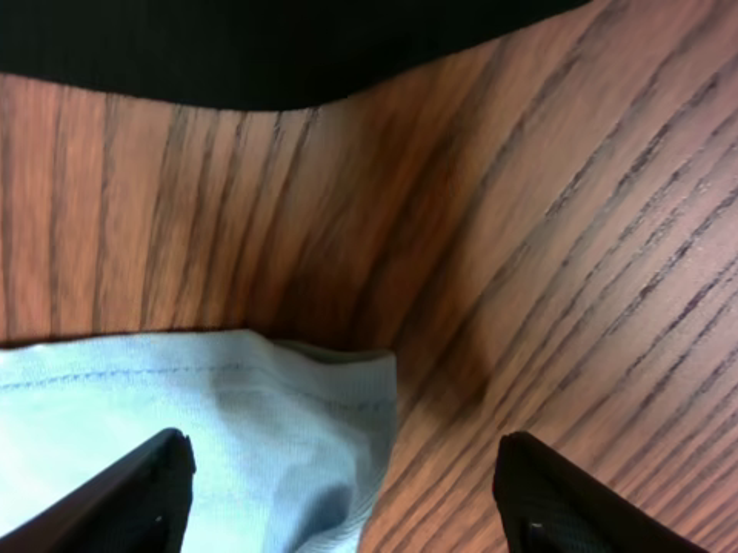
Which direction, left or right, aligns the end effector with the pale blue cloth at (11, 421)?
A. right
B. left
B. left
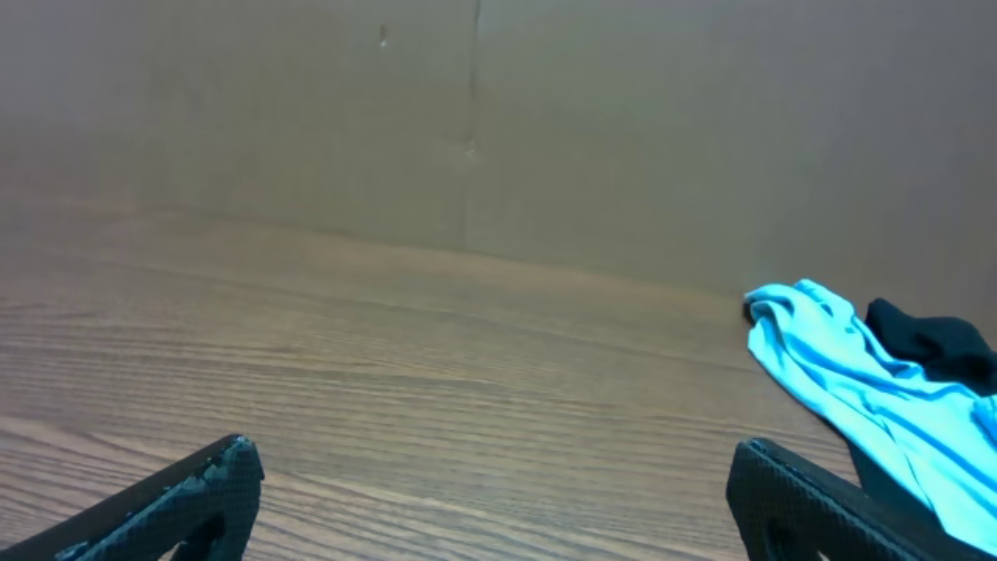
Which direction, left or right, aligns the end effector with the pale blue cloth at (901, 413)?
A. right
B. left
A. right
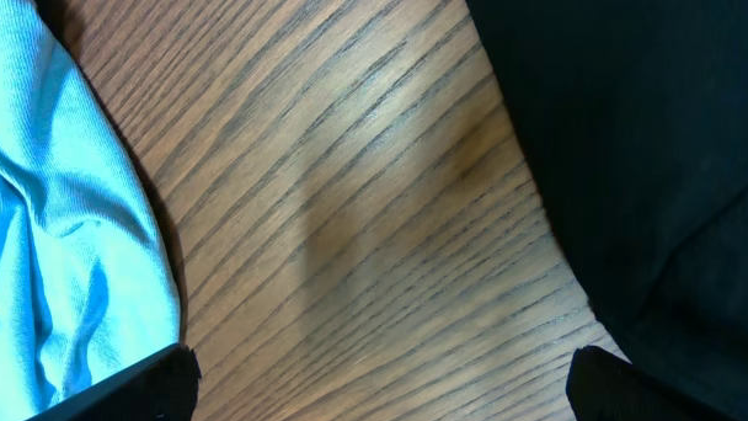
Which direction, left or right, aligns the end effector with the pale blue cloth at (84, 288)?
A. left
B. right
A. left
